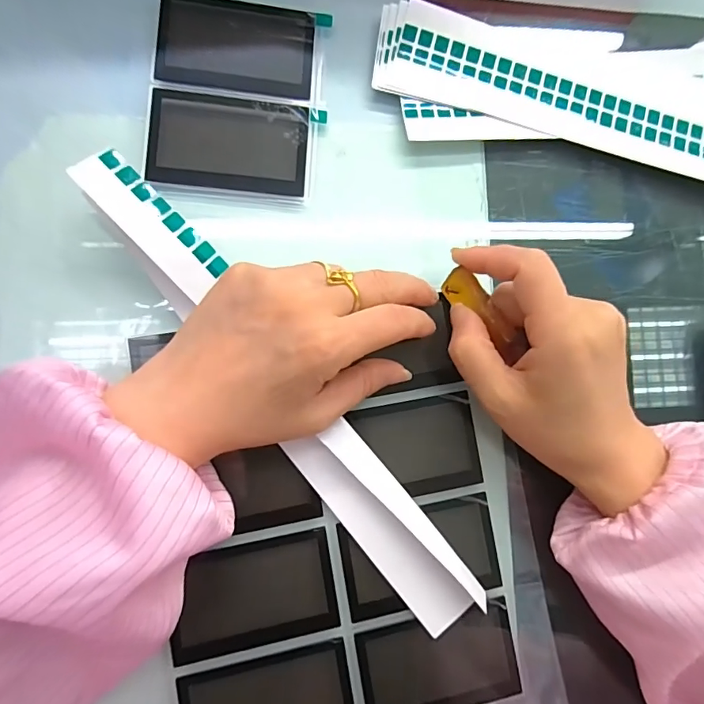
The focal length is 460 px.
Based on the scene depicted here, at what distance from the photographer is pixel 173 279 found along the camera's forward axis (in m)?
0.23

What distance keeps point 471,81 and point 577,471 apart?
0.23 m

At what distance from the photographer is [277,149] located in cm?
25.7

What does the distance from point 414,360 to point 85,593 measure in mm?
196

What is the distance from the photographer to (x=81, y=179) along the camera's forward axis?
21.4cm

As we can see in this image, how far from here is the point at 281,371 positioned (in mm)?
196

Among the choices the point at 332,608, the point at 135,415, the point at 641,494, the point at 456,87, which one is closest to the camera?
the point at 135,415

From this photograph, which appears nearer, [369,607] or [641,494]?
[641,494]

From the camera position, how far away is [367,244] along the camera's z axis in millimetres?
265

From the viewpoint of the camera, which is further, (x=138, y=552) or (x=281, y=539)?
(x=281, y=539)

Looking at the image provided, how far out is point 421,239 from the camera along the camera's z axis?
270 mm

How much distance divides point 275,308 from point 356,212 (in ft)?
0.33

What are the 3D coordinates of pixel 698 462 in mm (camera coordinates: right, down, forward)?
(162, 52, 215)

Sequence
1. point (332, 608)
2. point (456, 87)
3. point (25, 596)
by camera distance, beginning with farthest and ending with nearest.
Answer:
point (456, 87) → point (332, 608) → point (25, 596)

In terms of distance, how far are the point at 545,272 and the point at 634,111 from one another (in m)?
0.16

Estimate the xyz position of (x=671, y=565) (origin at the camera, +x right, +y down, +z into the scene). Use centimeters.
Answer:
(14.8, 9.8, 21.3)

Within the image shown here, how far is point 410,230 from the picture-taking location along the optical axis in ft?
0.89

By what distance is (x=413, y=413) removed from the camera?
25.6 cm

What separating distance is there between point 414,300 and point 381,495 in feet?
0.34

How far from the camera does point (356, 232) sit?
0.26 m

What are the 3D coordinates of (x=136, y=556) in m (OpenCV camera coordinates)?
(-0.075, 0.071, 0.163)

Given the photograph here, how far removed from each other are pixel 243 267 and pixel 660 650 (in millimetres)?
264

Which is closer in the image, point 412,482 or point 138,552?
point 138,552
